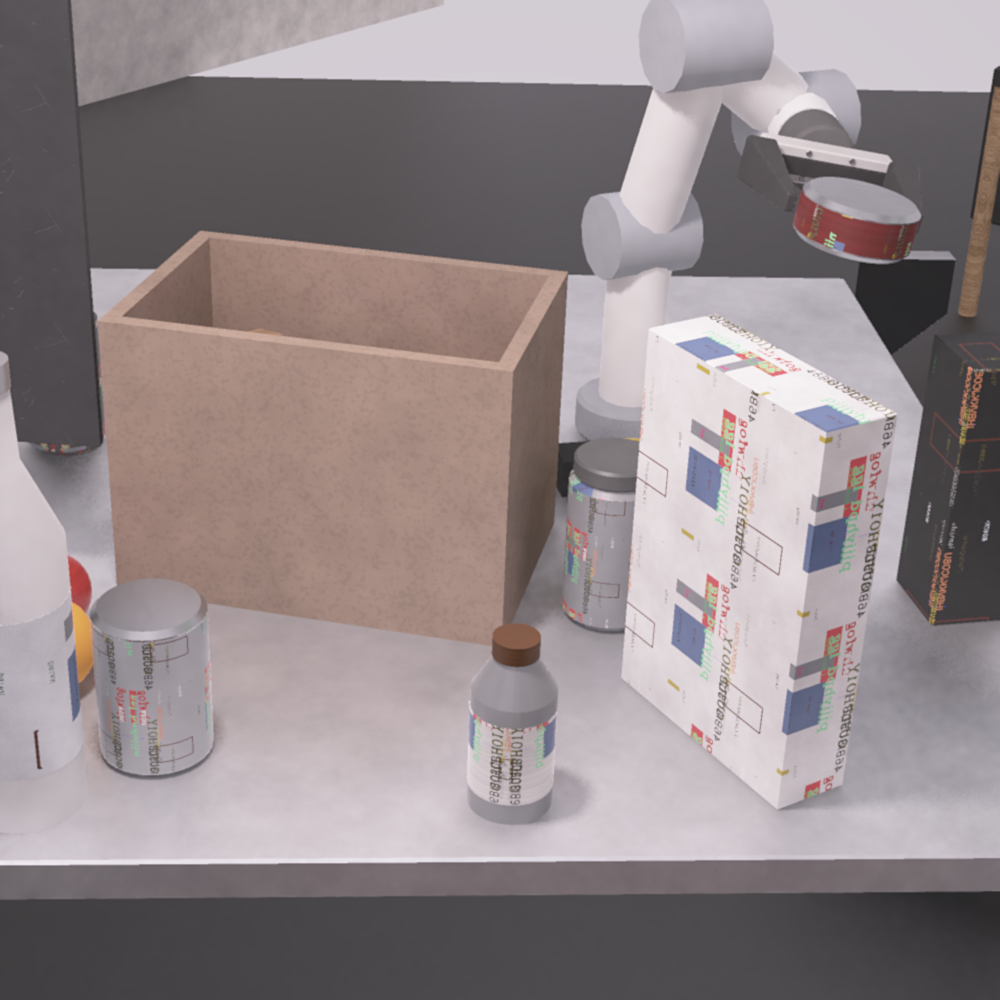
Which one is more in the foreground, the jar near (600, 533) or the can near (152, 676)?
The can

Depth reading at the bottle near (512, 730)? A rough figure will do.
112cm

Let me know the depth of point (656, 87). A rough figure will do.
145cm

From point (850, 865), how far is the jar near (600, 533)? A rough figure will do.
31cm

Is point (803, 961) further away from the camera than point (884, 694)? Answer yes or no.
Yes

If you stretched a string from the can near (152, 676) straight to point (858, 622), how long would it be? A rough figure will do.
44cm

